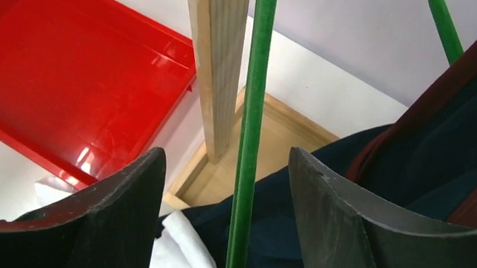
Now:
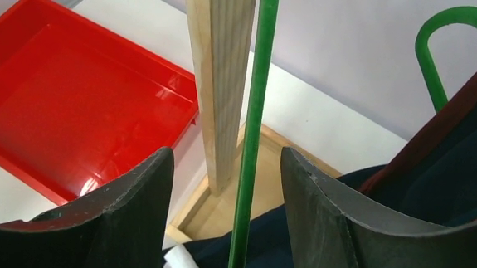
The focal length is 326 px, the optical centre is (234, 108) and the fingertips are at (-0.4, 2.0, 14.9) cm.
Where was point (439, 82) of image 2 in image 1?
[454, 32]
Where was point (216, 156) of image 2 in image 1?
[214, 118]
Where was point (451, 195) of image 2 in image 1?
[465, 150]
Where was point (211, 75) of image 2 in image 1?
[208, 20]
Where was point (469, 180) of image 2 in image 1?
out of view
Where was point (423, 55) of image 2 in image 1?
[437, 4]
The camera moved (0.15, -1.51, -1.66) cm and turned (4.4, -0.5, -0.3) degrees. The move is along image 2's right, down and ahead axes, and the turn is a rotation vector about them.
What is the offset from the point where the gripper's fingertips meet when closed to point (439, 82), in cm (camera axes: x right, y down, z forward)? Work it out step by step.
Match in image 1: (454, 32)
Lens distortion: small
Without the rotation = (454, 32) rotated by (-4.4, 0.5, 0.3) degrees = (455, 59)
Disparity in y = 59 - 82 = -23 px
Pixels from centre = 59 - 108 = -49 px
Depth = (focal length * move down - pixels from centre * move ahead) / disparity = (326 * (-1.51) - (-49) * (-1.66)) / (-23) = (-492.26 - 81.34) / (-23) = -573.6 / (-23) = 24.9 cm
Right of the camera = (x - centre x) * depth / focal length = (439 - 234) * 24.9 / 326 = 15.7 cm
Down from the camera = (y - centre y) * depth / focal length = (82 - 108) * 24.9 / 326 = -2.0 cm
From the fingertips = (right, down, depth) - fingertips = (15.7, -2.0, 24.9) - (-0.4, 2.0, 14.9) = (16.1, -4.0, 10.0) cm
Would the fingertips close on that exact spot? no
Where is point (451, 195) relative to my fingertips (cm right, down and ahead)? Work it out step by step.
Match in image 1: (465, 150)
Lens distortion: small
Without the rotation = (465, 150) rotated by (-4.4, 0.5, 0.3) degrees = (472, 177)
Disparity in x = 472 - 451 = 21 px
Pixels from centre = 472 - 234 = 238 px
Depth = (focal length * move right - pixels from centre * move ahead) / disparity = (326 * 0.15 - 238 * (-1.66)) / 21 = (48.9 - (-395.08)) / 21 = 443.98 / 21 = 21.1 cm
Right of the camera ≈ 14.2 cm
Down from the camera ≈ 5.7 cm
From the fingertips = (right, down, depth) - fingertips = (14.2, 5.7, 21.1) - (-0.4, 2.0, 14.9) = (14.6, 3.7, 6.2) cm
Would the fingertips close on that exact spot? no
